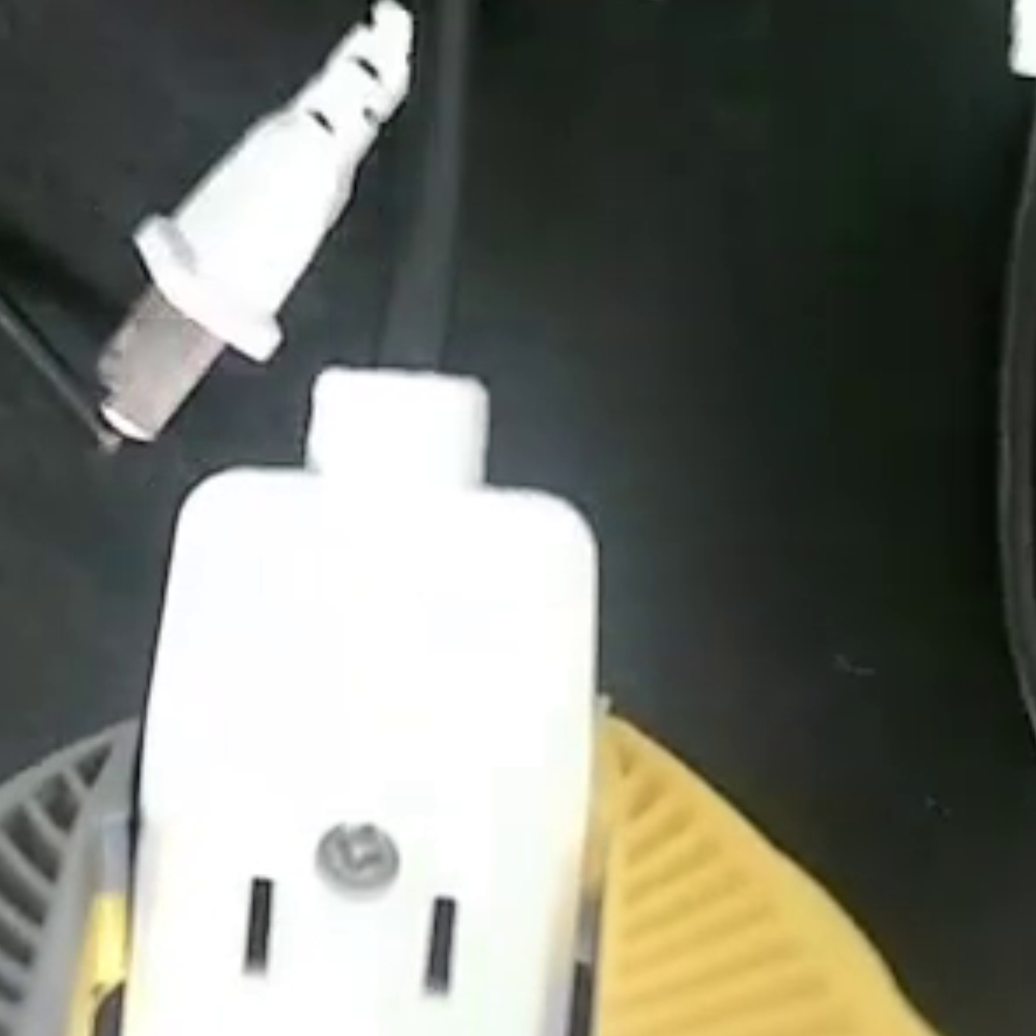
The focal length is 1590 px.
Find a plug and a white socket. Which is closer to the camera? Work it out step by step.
Plug: pixel (271, 229), depth: about 16.8 cm
White socket: pixel (351, 890), depth: about 11.6 cm
Compare the depths: 11.6 < 16.8
Answer: white socket
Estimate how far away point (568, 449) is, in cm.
19.4
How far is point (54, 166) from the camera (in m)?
0.18
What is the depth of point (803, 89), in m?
0.18
